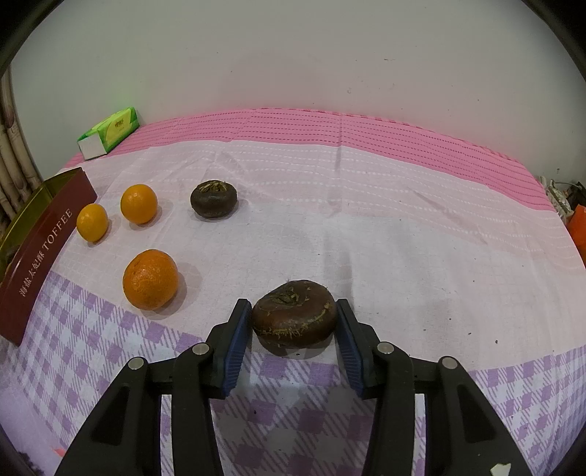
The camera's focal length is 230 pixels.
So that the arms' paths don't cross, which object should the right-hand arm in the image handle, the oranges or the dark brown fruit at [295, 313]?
the dark brown fruit

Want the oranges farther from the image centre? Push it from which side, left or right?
right

